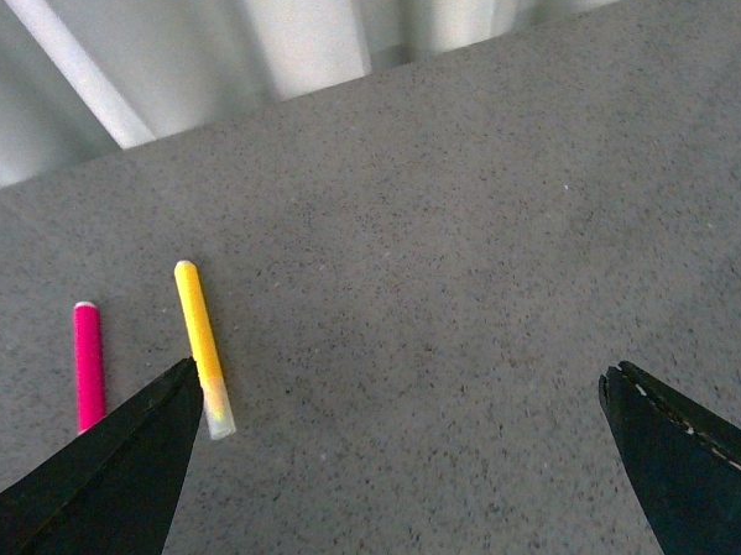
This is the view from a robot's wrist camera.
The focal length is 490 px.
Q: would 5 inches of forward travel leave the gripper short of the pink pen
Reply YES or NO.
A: YES.
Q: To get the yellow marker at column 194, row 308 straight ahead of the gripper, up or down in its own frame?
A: down
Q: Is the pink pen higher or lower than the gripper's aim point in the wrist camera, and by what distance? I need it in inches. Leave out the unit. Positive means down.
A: 6.9
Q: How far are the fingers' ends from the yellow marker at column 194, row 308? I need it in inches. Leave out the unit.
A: 10.9
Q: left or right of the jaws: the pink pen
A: left
